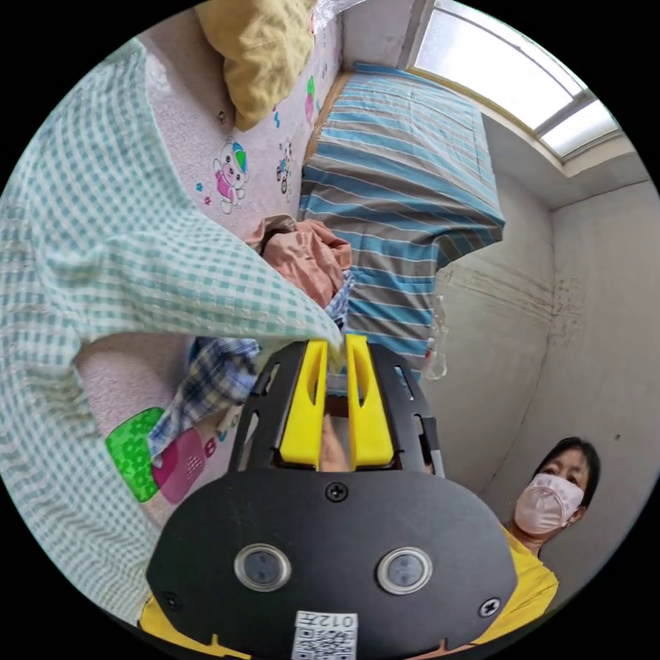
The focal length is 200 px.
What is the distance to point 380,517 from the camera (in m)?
0.038

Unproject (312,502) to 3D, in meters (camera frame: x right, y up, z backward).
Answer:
(-0.005, -0.046, -0.042)

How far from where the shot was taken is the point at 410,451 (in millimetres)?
59

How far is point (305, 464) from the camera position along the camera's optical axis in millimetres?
59

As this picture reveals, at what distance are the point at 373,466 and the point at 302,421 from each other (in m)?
0.031

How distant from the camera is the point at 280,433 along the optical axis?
0.066 metres

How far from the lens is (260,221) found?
0.463 meters

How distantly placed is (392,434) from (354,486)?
26mm

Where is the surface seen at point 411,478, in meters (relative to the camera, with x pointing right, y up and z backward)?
(0.024, -0.043, -0.047)

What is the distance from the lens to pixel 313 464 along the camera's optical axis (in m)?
0.059

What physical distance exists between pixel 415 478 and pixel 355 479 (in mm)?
18

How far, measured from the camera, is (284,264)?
44.8cm

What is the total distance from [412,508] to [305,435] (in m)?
0.043

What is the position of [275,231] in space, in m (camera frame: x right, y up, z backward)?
(-0.142, 0.258, -0.485)

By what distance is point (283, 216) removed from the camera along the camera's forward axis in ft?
1.529

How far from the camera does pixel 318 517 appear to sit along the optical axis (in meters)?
0.038
